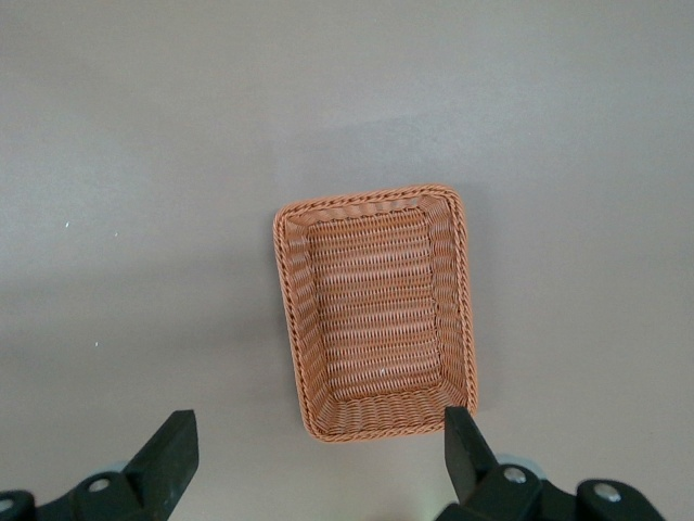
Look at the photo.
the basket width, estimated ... 10 in
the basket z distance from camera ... 24 in
